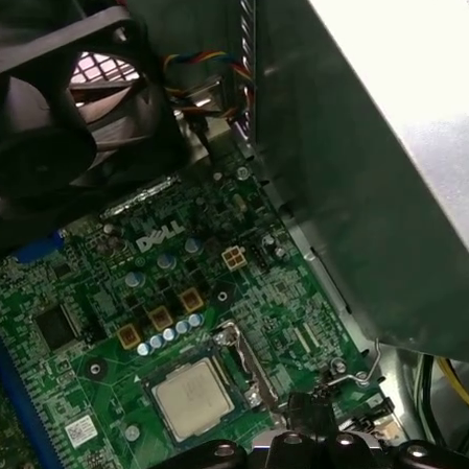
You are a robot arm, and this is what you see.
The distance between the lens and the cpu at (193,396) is 0.209 m.
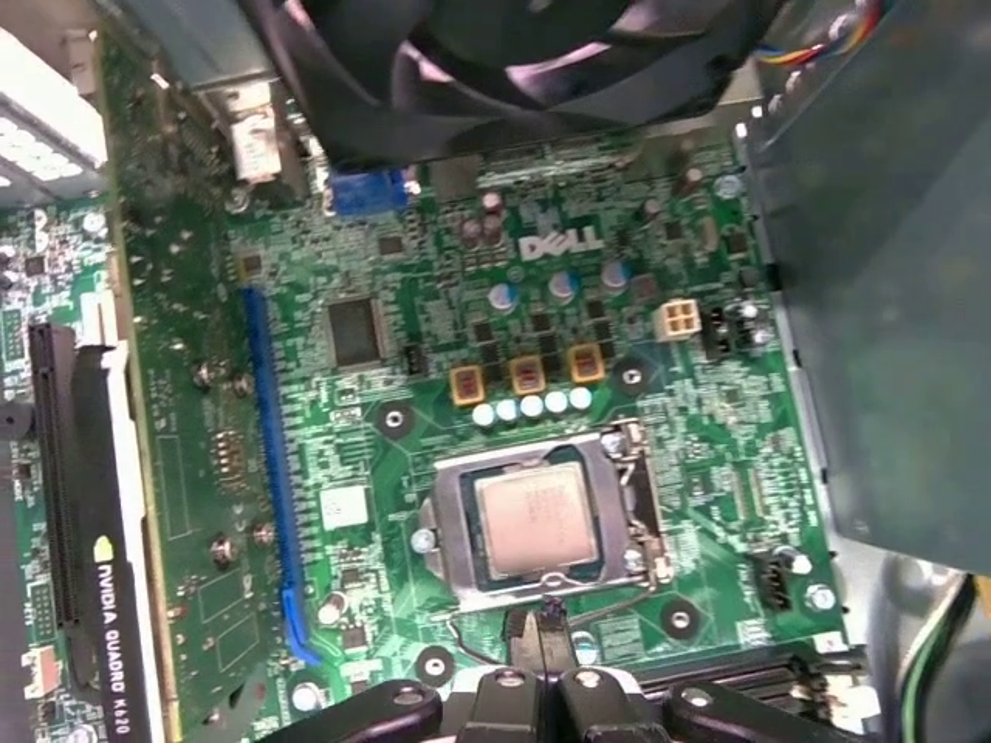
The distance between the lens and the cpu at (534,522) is 0.180 m.
